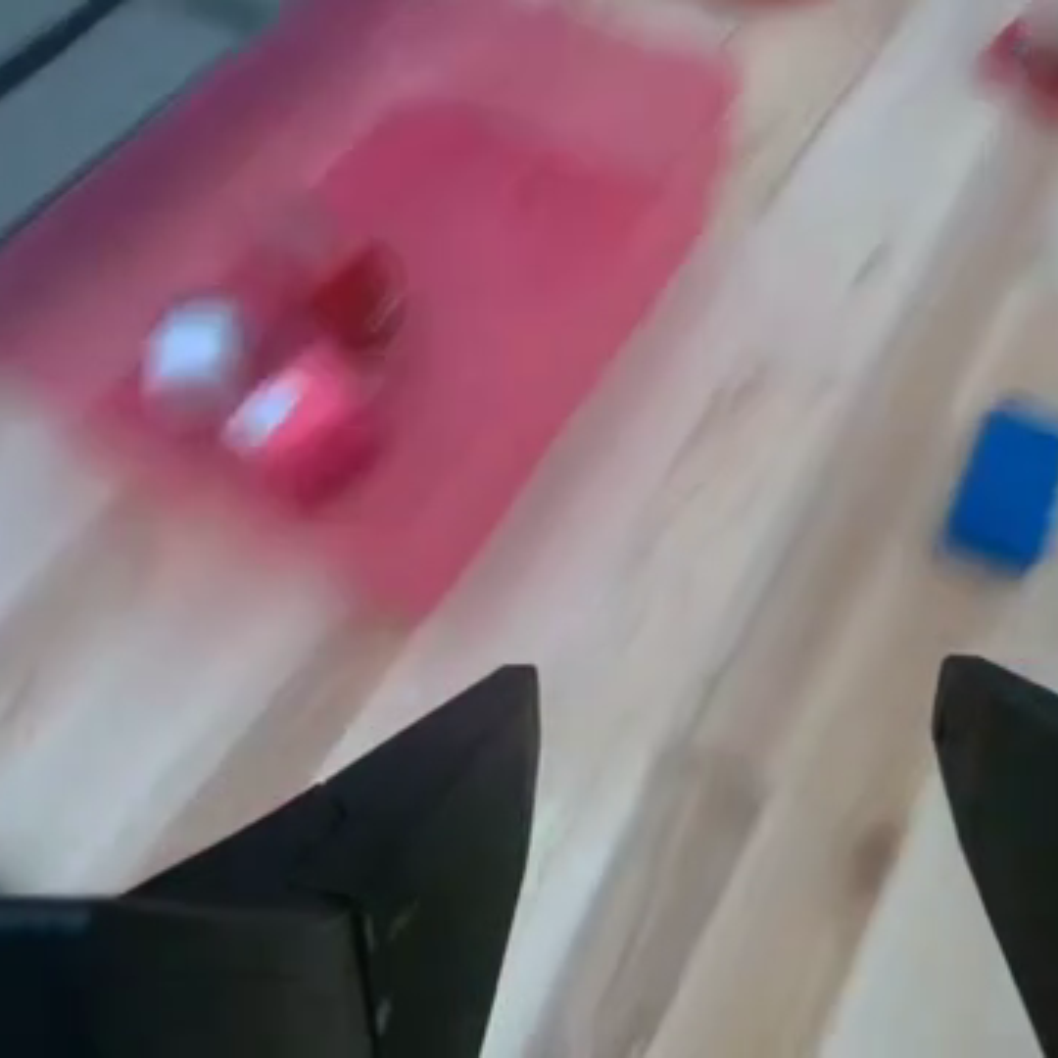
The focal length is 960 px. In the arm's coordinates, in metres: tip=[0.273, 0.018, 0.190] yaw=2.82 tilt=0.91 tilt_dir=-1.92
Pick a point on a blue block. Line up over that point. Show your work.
Blue block: at (1006, 483)
Spot straight below the gripper: (678, 968)
Gap right in the picture ≈ 0.123 m
Gap up in the picture ≈ 0.163 m
Picture right, in the arm's axes = (cos(yaw), sin(yaw)) = (cos(2.82), sin(2.82)) = (-0.949, 0.316)
Picture up, in the arm's axes = (-sin(yaw), cos(yaw)) = (-0.316, -0.949)
Move = gap right · picture right + gap up · picture up = 0.123 · (-0.949, 0.316) + 0.163 · (-0.316, -0.949) = (-0.168, -0.116) m
Goal = tip + move = (0.273, 0.018) + (-0.168, -0.116) = (0.105, -0.098) m
Distance to move = √((-0.168)² + (-0.116)²) = 0.204 m
Already lined up (within 0.02 m)? 0.204 ≥ 0.02, so no
